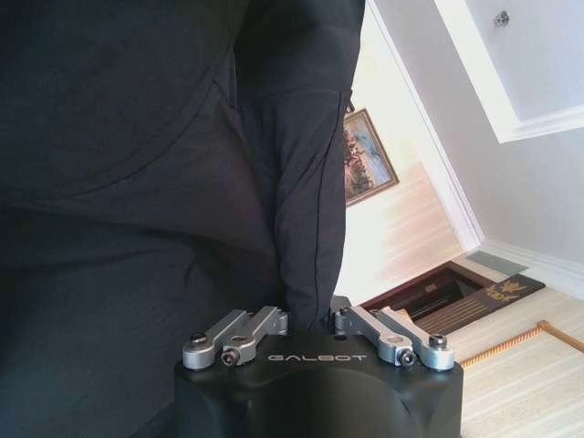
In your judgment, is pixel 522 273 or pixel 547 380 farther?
pixel 522 273

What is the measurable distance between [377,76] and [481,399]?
289.8 centimetres

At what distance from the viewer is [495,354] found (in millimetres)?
2076

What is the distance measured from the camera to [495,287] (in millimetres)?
2704

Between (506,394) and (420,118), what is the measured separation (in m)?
2.606

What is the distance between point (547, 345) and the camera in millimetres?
1955

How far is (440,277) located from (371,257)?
0.696 m

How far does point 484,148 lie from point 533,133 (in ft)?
1.955

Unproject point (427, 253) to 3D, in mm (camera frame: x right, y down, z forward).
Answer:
(1446, 331, 3680)

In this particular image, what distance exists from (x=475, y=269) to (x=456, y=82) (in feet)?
5.347

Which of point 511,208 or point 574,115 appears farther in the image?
point 511,208

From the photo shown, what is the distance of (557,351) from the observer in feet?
6.174

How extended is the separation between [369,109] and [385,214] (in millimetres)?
1066

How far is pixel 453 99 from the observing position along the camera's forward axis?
2909mm

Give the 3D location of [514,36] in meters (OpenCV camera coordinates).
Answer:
(1.378, -1.127, 2.149)

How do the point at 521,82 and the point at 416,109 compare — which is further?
the point at 416,109

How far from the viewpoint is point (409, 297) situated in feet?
11.729

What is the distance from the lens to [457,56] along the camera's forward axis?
101.23 inches

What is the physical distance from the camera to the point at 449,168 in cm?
356.0

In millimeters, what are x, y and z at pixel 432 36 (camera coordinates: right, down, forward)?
(1126, -1437, 2759)

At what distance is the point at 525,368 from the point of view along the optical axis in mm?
1881
